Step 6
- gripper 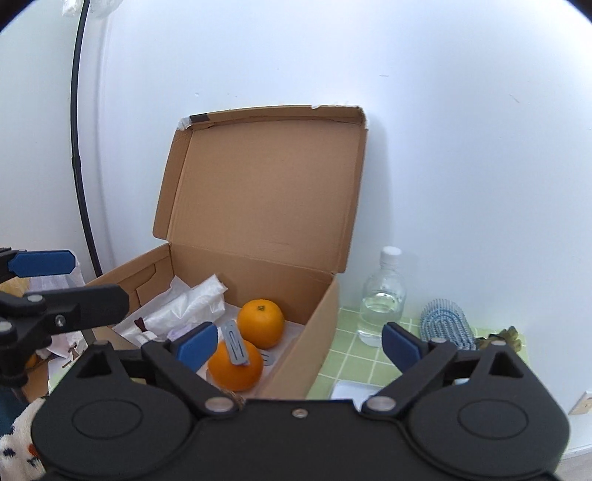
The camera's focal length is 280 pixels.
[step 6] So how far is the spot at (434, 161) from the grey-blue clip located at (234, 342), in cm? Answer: As the crow flies, the spot at (434, 161) to the grey-blue clip located at (234, 342) is 34.1 centimeters.
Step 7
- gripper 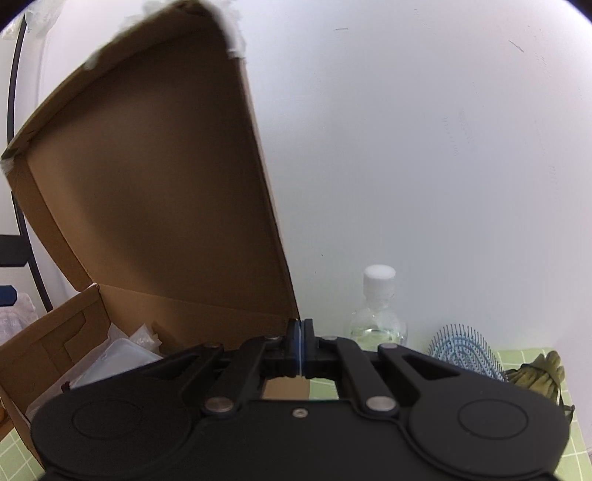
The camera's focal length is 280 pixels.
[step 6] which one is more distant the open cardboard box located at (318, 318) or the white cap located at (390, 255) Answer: Measured from the camera, the farther of the open cardboard box located at (318, 318) and the white cap located at (390, 255) is the white cap.
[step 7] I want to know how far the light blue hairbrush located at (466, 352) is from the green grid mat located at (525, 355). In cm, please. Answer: The distance from the light blue hairbrush located at (466, 352) to the green grid mat located at (525, 355) is 12.7 centimeters.
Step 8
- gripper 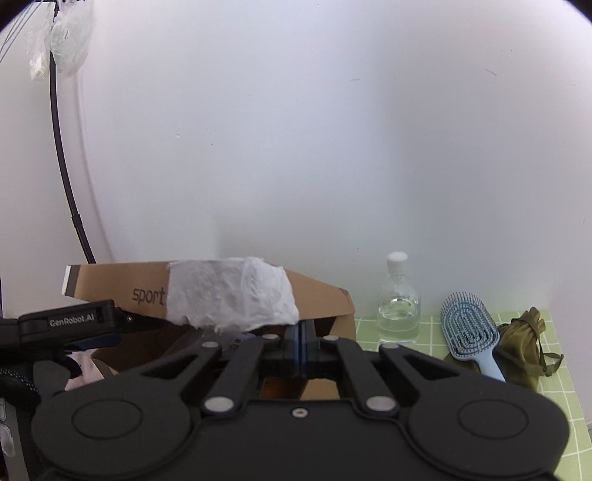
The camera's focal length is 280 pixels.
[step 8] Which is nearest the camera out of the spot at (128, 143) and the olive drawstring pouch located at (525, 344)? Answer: From the camera's viewpoint, the closer of the spot at (128, 143) and the olive drawstring pouch located at (525, 344) is the olive drawstring pouch located at (525, 344).
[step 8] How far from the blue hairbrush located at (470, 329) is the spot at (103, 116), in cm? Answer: Straight-line distance, the spot at (103, 116) to the blue hairbrush located at (470, 329): 83.3 centimeters.
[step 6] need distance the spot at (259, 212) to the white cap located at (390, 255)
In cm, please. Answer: Measured in 3D, the distance from the spot at (259, 212) to the white cap located at (390, 255) is 18.2 centimeters.
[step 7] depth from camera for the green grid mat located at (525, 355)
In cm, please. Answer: The distance from the camera to the green grid mat located at (525, 355) comes out to 25.5 centimeters.
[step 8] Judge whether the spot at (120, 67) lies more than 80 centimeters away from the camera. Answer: No.
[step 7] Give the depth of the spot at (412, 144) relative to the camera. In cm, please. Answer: The spot at (412, 144) is at a depth of 23.1 centimeters.
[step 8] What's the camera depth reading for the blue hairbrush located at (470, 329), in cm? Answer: In camera coordinates, the blue hairbrush located at (470, 329) has a depth of 31.0 centimeters.
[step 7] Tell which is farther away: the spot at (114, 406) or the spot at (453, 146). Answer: Of the pair the spot at (114, 406) and the spot at (453, 146), the one farther out is the spot at (453, 146).
